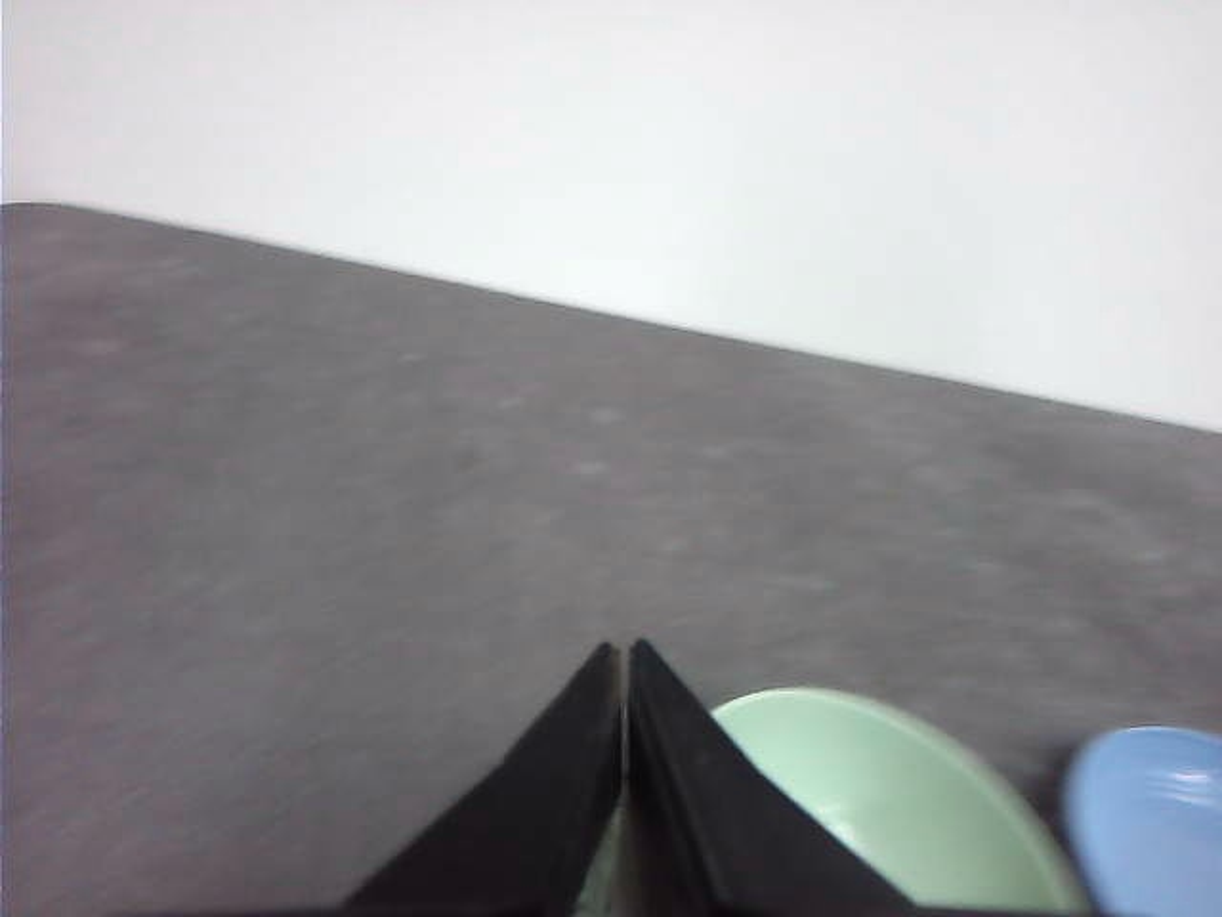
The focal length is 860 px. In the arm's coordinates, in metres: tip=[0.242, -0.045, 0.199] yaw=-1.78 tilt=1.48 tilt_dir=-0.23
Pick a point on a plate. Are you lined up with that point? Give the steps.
Plate: at (1150, 824)
Where the gripper would land if lowered vertically: below the picture
Error right in the picture ≈ 0.277 m
Error up in the picture ≈ 0.176 m
Picture right, in the arm's axes = (cos(yaw), sin(yaw)) = (cos(-1.78), sin(-1.78)) = (-0.208, -0.978)
Picture up, in the arm's axes = (-sin(yaw), cos(yaw)) = (0.978, -0.208)
Move = error right × picture right + error up × picture up = 0.277 × (-0.208, -0.978) + 0.176 × (0.978, -0.208) = (0.115, -0.308) m
New position = tip + move = (0.242, -0.045) + (0.115, -0.308) = (0.357, -0.353) m
Length of the move = √(0.115² + (-0.308)²) = 0.329 m
Lined up (within 0.02 m)? 0.329 ≥ 0.02, so no
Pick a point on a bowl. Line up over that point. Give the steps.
Bowl: at (898, 805)
Where the gripper would land if lowered vertically: below the picture
Error right in the picture ≈ 0.137 m
Error up in the picture ≈ 0.134 m
Picture right, in the arm's axes = (cos(yaw), sin(yaw)) = (cos(-1.78), sin(-1.78)) = (-0.208, -0.978)
Picture up, in the arm's axes = (-sin(yaw), cos(yaw)) = (0.978, -0.208)
Move = error right × picture right + error up × picture up = 0.137 × (-0.208, -0.978) + 0.134 × (0.978, -0.208) = (0.103, -0.162) m
New position = tip + move = (0.242, -0.045) + (0.103, -0.162) = (0.345, -0.207) m
Length of the move = √(0.103² + (-0.162)²) = 0.192 m
Already lined up (within 0.02 m)? 0.192 ≥ 0.02, so no
